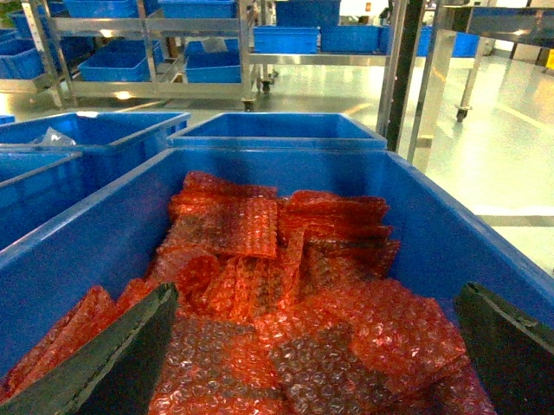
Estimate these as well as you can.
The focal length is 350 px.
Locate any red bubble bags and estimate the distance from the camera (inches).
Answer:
[286, 285], 13.4 inches
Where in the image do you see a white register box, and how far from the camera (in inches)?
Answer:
can't see any white register box
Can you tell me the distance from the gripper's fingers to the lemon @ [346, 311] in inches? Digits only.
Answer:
can't see any lemon
